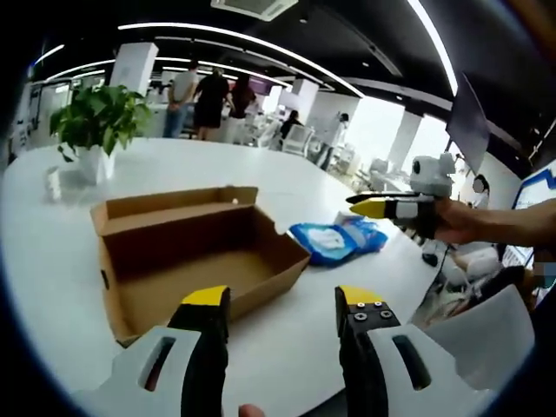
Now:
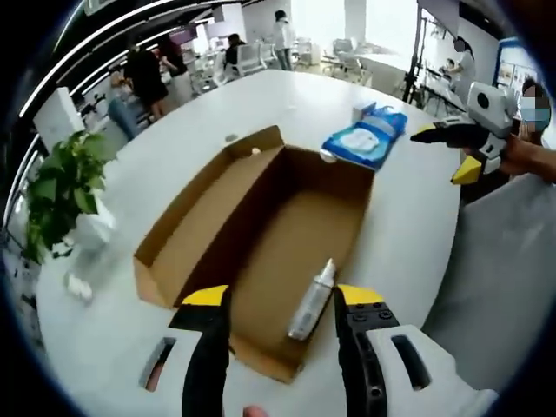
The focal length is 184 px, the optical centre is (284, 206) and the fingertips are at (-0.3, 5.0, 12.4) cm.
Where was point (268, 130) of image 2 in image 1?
[249, 189]
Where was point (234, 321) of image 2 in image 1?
[127, 291]
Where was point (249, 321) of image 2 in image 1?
[136, 298]
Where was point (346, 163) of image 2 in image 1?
[289, 239]
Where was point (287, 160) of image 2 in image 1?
[249, 217]
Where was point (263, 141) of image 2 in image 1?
[243, 196]
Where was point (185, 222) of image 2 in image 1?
[152, 214]
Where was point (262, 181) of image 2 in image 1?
[220, 217]
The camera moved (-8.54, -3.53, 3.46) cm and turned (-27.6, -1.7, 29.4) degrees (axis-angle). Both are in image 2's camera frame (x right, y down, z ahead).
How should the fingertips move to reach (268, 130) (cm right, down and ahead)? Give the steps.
Same point in image 1: (249, 189)
Lens distortion: small
Corrected for the turn = (249, 189) rotated by (27.6, 1.7, -29.4) degrees = (221, 115)
Shift in x = 221 - 268 = -47 px
Pixels from centre = 221 - 284 = -63 px
Depth = (focal length * move right - pixels from centre * move ahead) / shift = (184 * (-8.54) - (-63) * 3.46) / (-47) = (-1571.36 - (-217.98)) / (-47) = -1353.38 / (-47) = 28.8 cm
Right of the camera ~ -2.7 cm
Down from the camera ~ -12.7 cm
From the fingertips = (right, down, depth) - fingertips = (-2.7, -12.7, 28.8) - (-0.3, 5.0, 12.4) = (-2.4, -17.7, 16.4) cm
If I closed now, would that point be between the fingertips? no
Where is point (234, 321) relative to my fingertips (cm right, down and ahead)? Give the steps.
Same point in image 1: (127, 291)
Lens distortion: too large to triangulate
Depth by eye ~ 21.8 cm
Right of the camera ~ -7.2 cm
Down from the camera ~ 16.4 cm
From the fingertips = (right, down, depth) - fingertips = (-7.2, 16.4, 21.8) - (-0.3, 5.0, 12.4) = (-6.9, 11.4, 9.4) cm
If I closed now, would that point be between the fingertips? no
